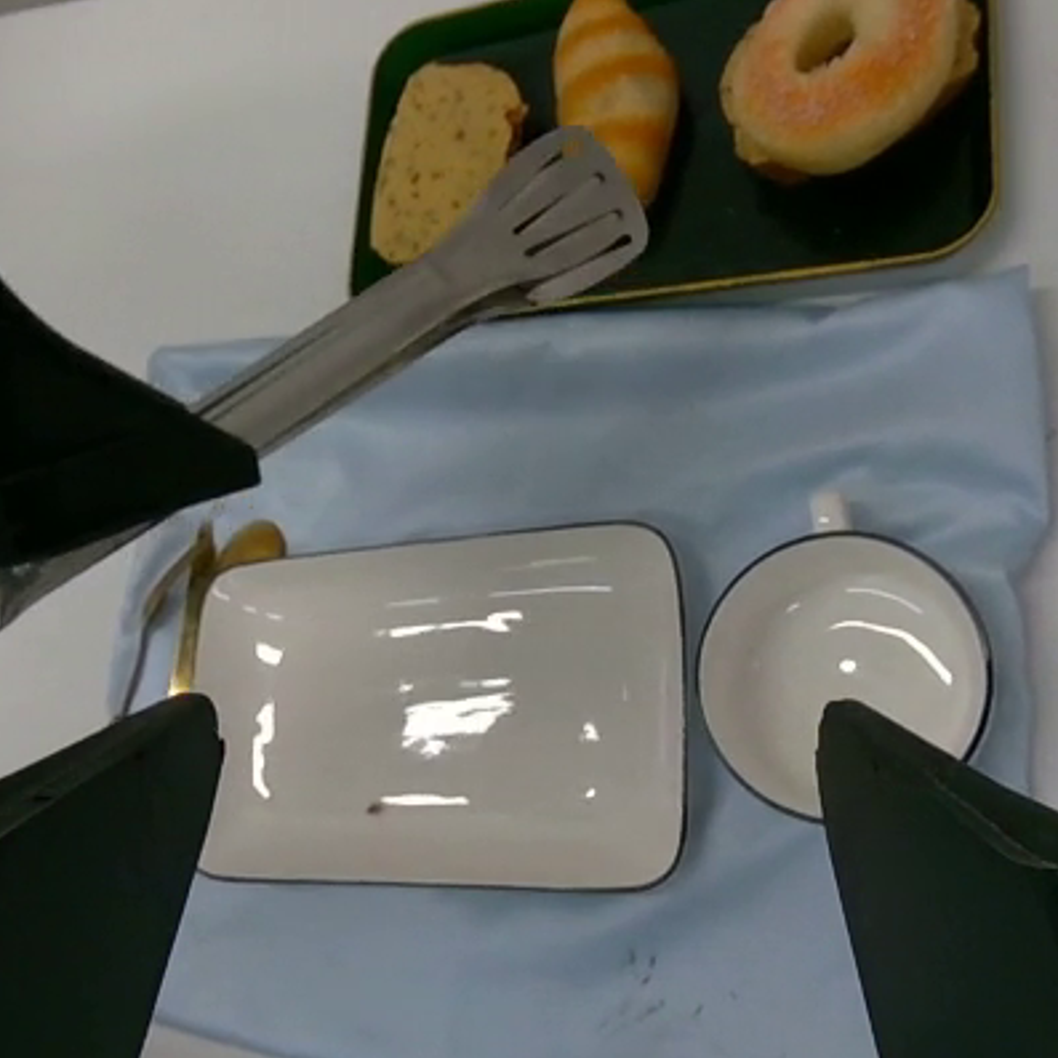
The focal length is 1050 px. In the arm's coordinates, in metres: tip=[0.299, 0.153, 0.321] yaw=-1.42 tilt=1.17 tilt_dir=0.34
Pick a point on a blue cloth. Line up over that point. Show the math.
Blue cloth: pixel (686, 1019)
Spot straight below the gripper: (845, 811)
Gap right in the picture ~ -0.068 m
Gap up in the picture ~ -0.082 m
Picture right, in the arm's axes = (cos(yaw), sin(yaw)) = (cos(-1.42), sin(-1.42)) = (0.150, -0.989)
Picture up, in the arm's axes = (-sin(yaw), cos(yaw)) = (0.989, 0.150)
Move = gap right * picture right + gap up * picture up = -0.068 * (0.150, -0.989) + (-0.082) * (0.989, 0.150) = (-0.091, 0.055) m
Target = tip + move = (0.299, 0.153) + (-0.091, 0.055) = (0.208, 0.208) m
Length of the move = sqrt((-0.091)**2 + 0.055**2) = 0.106 m
Lined up to begin with (within 0.02 m)? 0.106 >= 0.02, so no
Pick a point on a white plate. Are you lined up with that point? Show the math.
White plate: pixel (451, 712)
Spot straight below the gripper: (845, 811)
Gap right in the picture ~ -0.169 m
Gap up in the picture ~ 0.046 m
Picture right, in the arm's axes = (cos(yaw), sin(yaw)) = (cos(-1.42), sin(-1.42)) = (0.150, -0.989)
Picture up, in the arm's axes = (-sin(yaw), cos(yaw)) = (0.989, 0.150)
Move = gap right * picture right + gap up * picture up = -0.169 * (0.150, -0.989) + 0.046 * (0.989, 0.150) = (0.020, 0.174) m
Target = tip + move = (0.299, 0.153) + (0.020, 0.174) = (0.319, 0.327) m
Length of the move = sqrt(0.020**2 + 0.174**2) = 0.175 m
Lined up (within 0.02 m)? 0.175 >= 0.02, so no
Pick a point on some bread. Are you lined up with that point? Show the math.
Bread: pixel (616, 75)
Spot straight below the gripper: (845, 811)
Gap right in the picture ~ -0.074 m
Gap up in the picture ~ 0.334 m
Picture right, in the arm's axes = (cos(yaw), sin(yaw)) = (cos(-1.42), sin(-1.42)) = (0.150, -0.989)
Picture up, in the arm's axes = (-sin(yaw), cos(yaw)) = (0.989, 0.150)
Move = gap right * picture right + gap up * picture up = -0.074 * (0.150, -0.989) + 0.334 * (0.989, 0.150) = (0.319, 0.123) m
Target = tip + move = (0.299, 0.153) + (0.319, 0.123) = (0.618, 0.276) m
Length of the move = sqrt(0.319**2 + 0.123**2) = 0.342 m
Lined up (within 0.02 m)? 0.342 >= 0.02, so no
